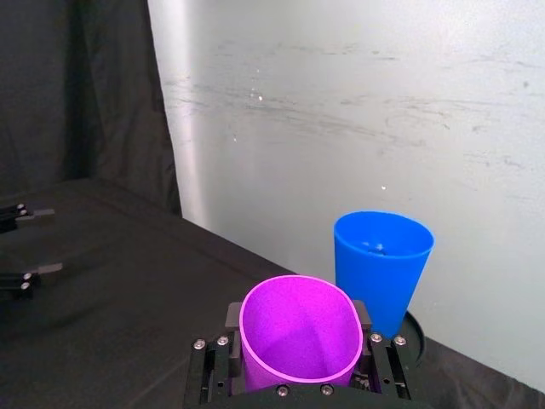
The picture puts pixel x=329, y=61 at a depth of 65.1 cm.
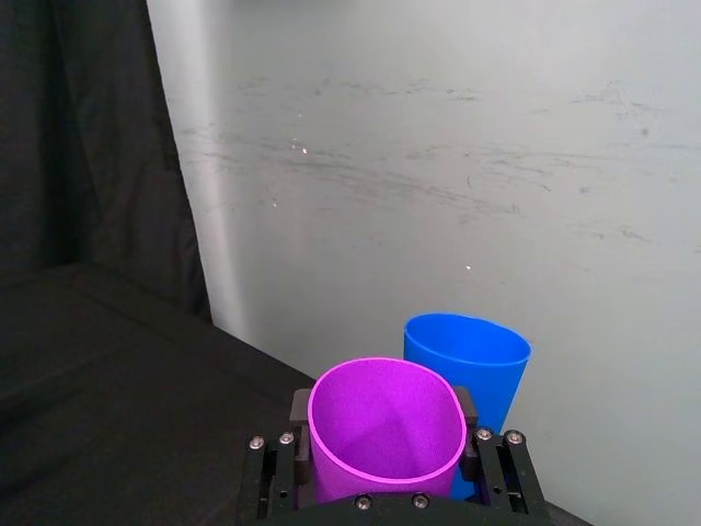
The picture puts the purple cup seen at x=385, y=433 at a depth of 17.1 cm.
